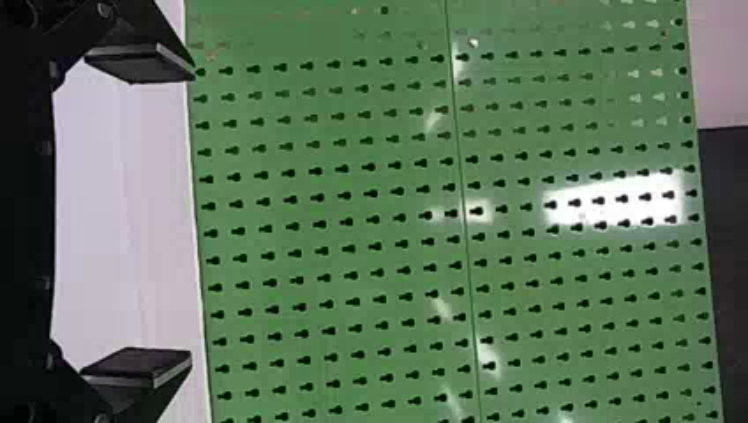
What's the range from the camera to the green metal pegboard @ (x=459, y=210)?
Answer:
about 28.6 inches
